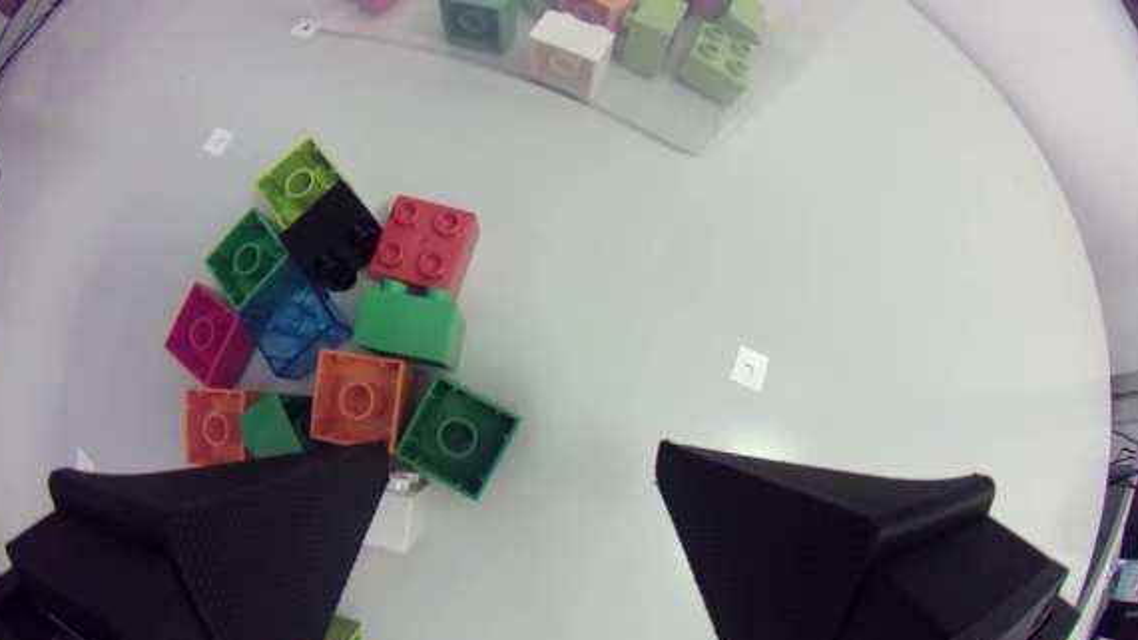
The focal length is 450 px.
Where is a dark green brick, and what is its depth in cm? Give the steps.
Position in the image: (459, 433)
Edge pixels: (414, 414), (498, 460)
Apparent span = √((498 - 414)² + (460 - 414)²) = 96 px
Physical span ≈ 3.2 cm
Depth = focal length · physical span / apparent span = 450 · 3.2 / 96 = 15.0 cm
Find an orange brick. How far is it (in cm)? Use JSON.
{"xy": [357, 395], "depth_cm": 15.0}
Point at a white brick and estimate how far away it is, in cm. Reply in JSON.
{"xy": [393, 523], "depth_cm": 13.0}
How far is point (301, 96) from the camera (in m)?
0.187
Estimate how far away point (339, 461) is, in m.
0.086
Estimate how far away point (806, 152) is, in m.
0.190
